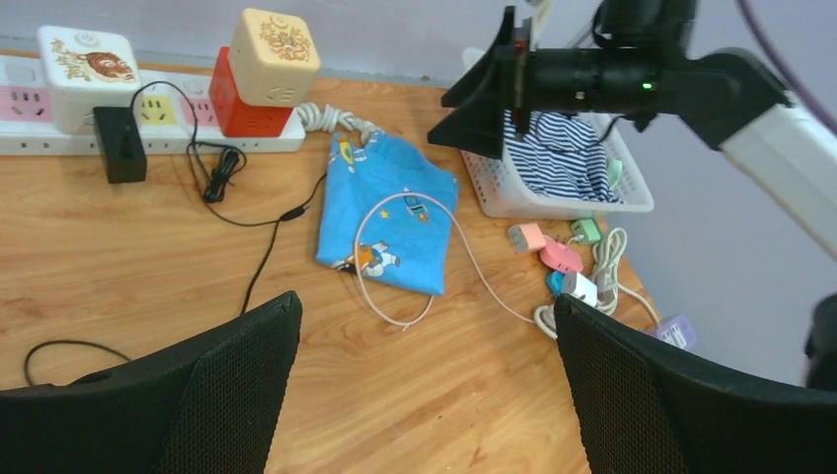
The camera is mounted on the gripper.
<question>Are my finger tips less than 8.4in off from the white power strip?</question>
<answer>No</answer>
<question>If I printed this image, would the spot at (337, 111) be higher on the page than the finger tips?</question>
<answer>Yes</answer>
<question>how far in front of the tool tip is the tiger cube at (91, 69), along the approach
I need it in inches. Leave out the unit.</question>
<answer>8.2</answer>
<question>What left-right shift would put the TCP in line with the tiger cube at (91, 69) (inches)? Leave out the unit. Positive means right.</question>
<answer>-9.8</answer>
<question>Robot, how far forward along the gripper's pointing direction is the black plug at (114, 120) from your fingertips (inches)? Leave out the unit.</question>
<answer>7.5</answer>
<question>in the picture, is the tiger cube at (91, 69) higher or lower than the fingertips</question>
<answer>Higher</answer>
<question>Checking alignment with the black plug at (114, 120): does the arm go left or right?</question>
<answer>left</answer>
